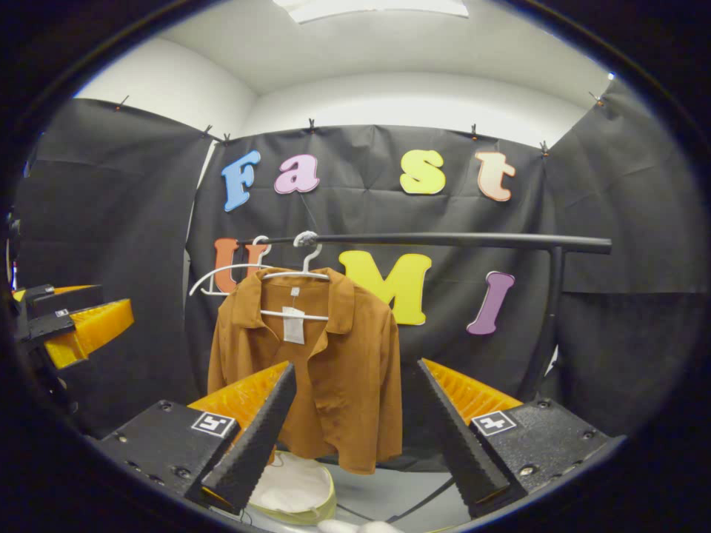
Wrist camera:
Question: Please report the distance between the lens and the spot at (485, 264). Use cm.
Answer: About 83 cm.

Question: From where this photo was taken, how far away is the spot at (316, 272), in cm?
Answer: About 51 cm.

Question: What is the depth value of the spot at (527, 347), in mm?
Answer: About 768 mm.

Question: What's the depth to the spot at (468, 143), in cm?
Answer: About 91 cm.

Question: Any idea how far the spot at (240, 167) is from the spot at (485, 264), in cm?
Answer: About 126 cm.

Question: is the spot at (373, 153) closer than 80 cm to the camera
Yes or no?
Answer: No.

